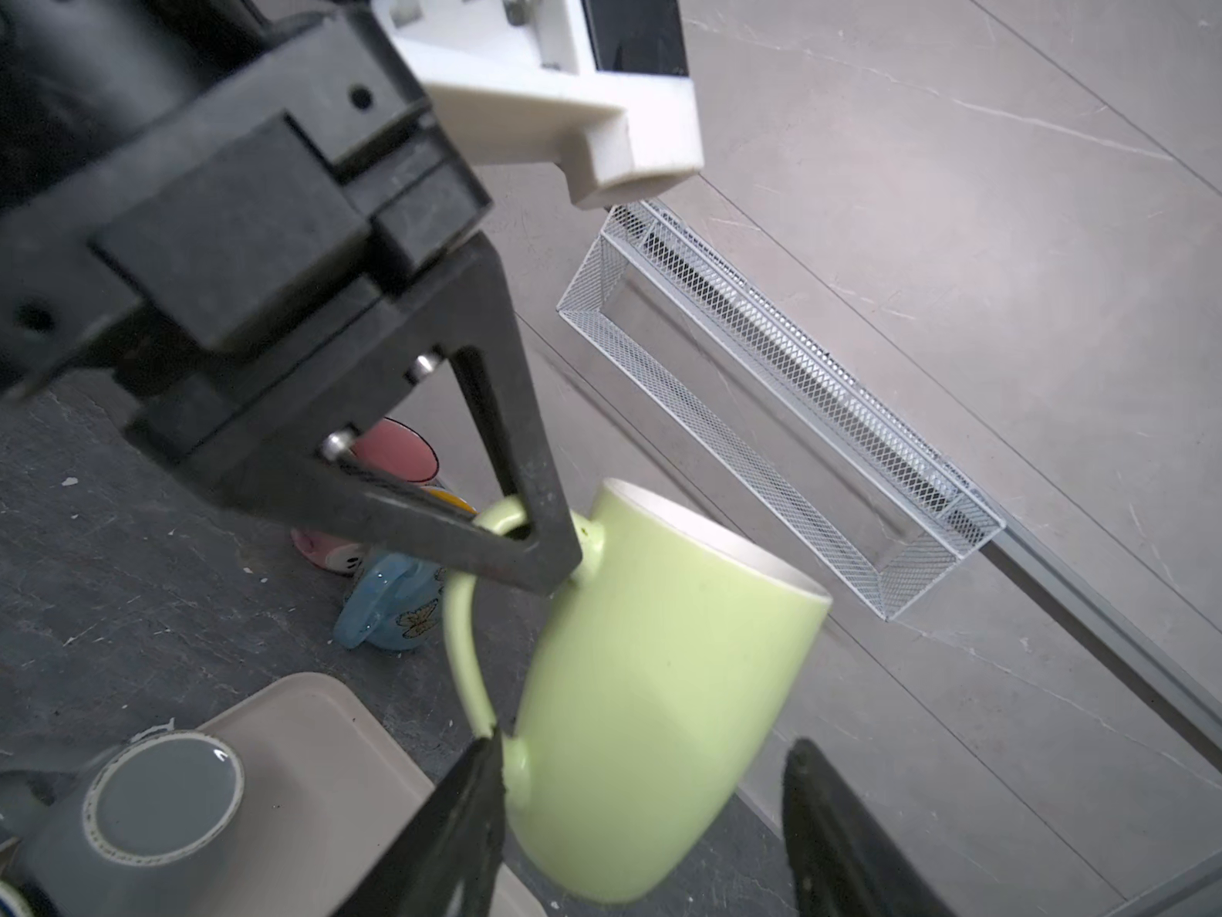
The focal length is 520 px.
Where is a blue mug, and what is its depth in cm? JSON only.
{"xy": [393, 606], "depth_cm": 42.8}
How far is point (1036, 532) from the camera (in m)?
0.540
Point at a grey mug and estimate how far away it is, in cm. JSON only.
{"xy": [116, 857], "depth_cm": 19.8}
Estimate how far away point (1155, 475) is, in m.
0.504
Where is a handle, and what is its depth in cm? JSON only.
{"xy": [506, 516], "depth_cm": 13.4}
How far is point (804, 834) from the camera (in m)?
0.081
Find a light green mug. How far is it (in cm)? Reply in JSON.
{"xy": [676, 638], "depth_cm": 13.6}
